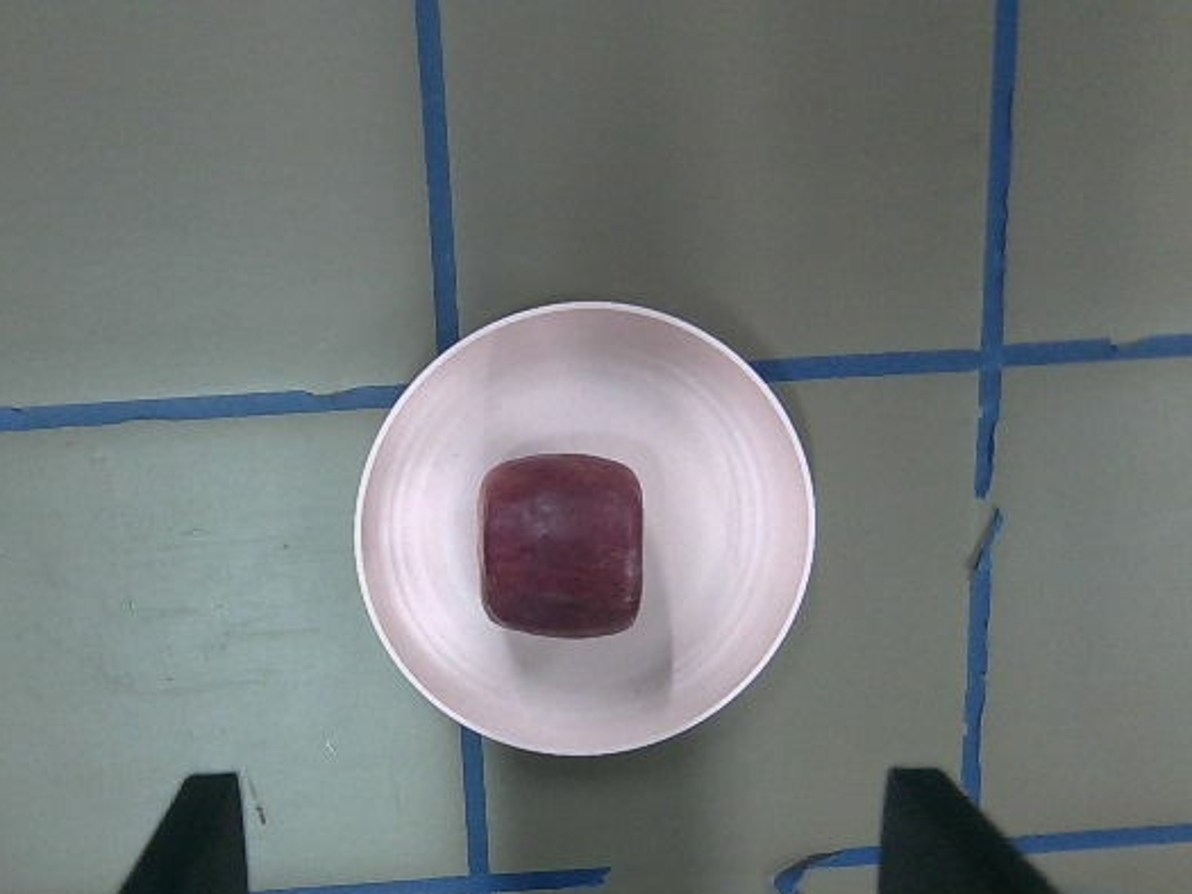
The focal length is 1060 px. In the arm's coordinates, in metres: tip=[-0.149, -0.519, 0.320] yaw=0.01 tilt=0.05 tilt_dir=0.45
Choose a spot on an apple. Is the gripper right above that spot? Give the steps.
Apple: pixel (561, 543)
Going straight down, the gripper lands at: (497, 524)
Error right in the picture ≈ 0.024 m
Error up in the picture ≈ -0.006 m
Picture right, in the arm's axes = (cos(yaw), sin(yaw)) = (cos(0.01), sin(0.01)) = (1.000, 0.010)
Picture up, in the arm's axes = (-sin(yaw), cos(yaw)) = (-0.010, 1.000)
Move = error right × picture right + error up × picture up = 0.024 × (1.000, 0.010) + (-0.006) × (-0.010, 1.000) = (0.024, -0.006) m
New position = tip + move = (-0.149, -0.519) + (0.024, -0.006) = (-0.125, -0.525) m
Length of the move = √(0.024² + (-0.006)²) = 0.025 m
Lined up (within 0.02 m)? 0.025 ≥ 0.02, so no
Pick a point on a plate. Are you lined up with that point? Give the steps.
Plate: pixel (423, 625)
Going straight down, the gripper lands at: (497, 524)
Error right in the picture ≈ -0.032 m
Error up in the picture ≈ -0.055 m
Picture right, in the arm's axes = (cos(yaw), sin(yaw)) = (cos(0.01), sin(0.01)) = (1.000, 0.010)
Picture up, in the arm's axes = (-sin(yaw), cos(yaw)) = (-0.010, 1.000)
Move = error right × picture right + error up × picture up = -0.032 × (1.000, 0.010) + (-0.055) × (-0.010, 1.000) = (-0.031, -0.055) m
New position = tip + move = (-0.149, -0.519) + (-0.031, -0.055) = (-0.180, -0.574) m
Length of the move = √((-0.031)² + (-0.055)²) = 0.063 m
Lined up (within 0.02 m)? 0.063 ≥ 0.02, so no
